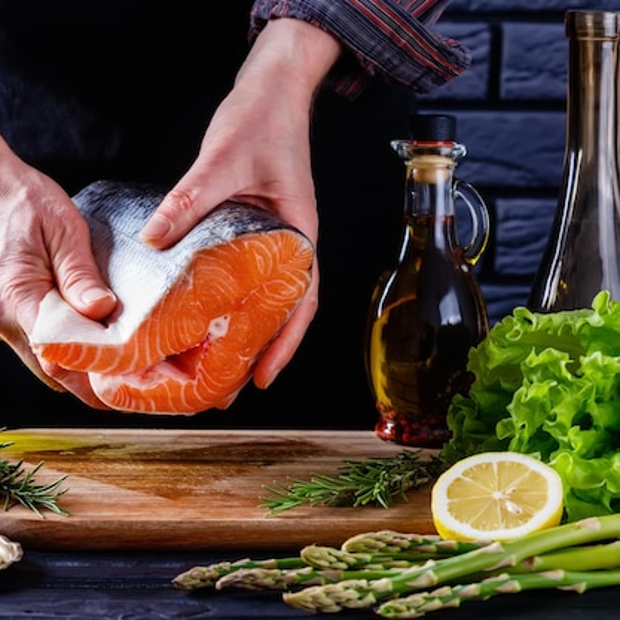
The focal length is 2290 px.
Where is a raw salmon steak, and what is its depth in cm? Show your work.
Position in the image: (177, 304)
Edges: (46, 360), (311, 244)
Size in the image = sqrt((311 - 46)^2 + (360 - 244)^2) = 289 px
Real size ≈ 15.5 cm
Distance = focal length * real size / size in the image = 2290 * 15.5 / 289 = 122.8 cm
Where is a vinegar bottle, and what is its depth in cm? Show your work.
Position in the image: (427, 293)
Edges: (412, 445), (445, 118)
Size in the image = sqrt((445 - 412)^2 + (445 - 118)^2) = 329 px
Real size ≈ 19.0 cm
Distance = focal length * real size / size in the image = 2290 * 19.0 / 329 = 132.2 cm
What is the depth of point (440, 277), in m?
1.32
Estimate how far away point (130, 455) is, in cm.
131.9
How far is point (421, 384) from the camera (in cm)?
132.2
